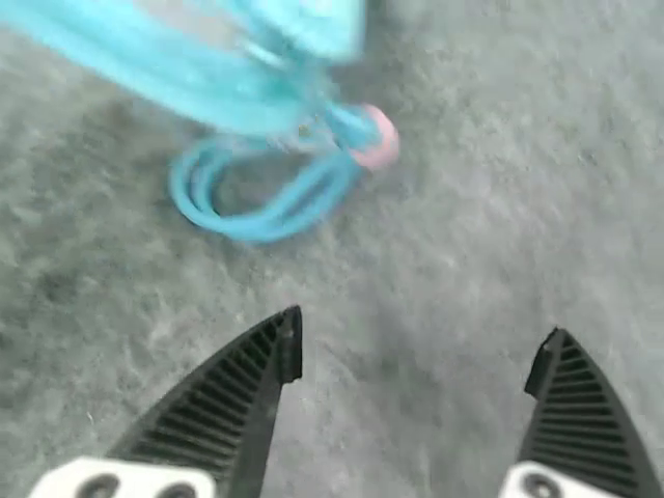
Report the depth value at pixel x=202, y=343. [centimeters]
18.9cm

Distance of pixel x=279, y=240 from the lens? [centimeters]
20.1cm

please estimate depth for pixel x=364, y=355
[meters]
0.199m

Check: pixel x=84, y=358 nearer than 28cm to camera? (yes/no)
yes

